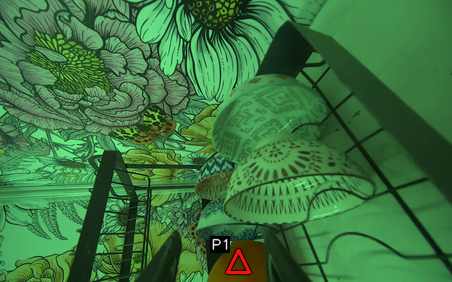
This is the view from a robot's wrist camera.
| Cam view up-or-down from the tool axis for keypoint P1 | Down. |
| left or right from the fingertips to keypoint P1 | Right. |
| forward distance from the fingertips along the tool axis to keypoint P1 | 48 millimeters. |
